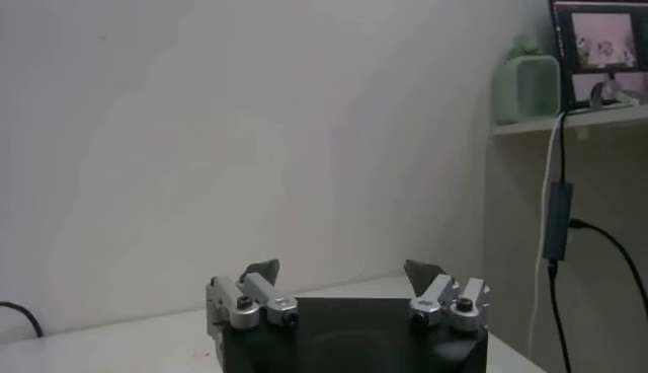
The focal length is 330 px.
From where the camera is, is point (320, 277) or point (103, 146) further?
point (320, 277)

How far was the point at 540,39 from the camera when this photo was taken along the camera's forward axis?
69.5 centimetres

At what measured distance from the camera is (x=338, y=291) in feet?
2.01

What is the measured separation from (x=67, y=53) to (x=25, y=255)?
0.32 metres

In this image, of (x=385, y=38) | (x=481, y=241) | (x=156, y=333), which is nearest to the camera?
(x=156, y=333)

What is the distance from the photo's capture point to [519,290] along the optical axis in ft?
2.43

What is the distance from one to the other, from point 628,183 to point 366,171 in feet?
2.03

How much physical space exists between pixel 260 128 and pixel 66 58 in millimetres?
310

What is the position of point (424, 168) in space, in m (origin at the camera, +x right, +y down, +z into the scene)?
(0.193, -0.038, 0.660)

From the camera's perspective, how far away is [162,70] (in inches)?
21.09

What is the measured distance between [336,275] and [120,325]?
367 millimetres

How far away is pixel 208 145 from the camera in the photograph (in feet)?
1.84

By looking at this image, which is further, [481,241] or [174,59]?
[481,241]

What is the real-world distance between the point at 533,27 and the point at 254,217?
0.69 m

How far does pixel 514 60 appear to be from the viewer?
63.7 cm

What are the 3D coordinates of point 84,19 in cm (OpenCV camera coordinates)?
(-37.4, -25.8, 50.6)

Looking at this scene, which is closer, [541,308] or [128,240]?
[128,240]

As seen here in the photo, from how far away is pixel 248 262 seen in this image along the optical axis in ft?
1.94

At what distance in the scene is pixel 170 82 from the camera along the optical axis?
540 mm

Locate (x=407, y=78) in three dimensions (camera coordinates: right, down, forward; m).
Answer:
(0.153, -0.210, 0.635)

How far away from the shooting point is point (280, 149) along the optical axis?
59.0cm

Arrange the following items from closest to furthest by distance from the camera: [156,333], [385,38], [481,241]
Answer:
[156,333] → [385,38] → [481,241]

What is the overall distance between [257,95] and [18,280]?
474 mm
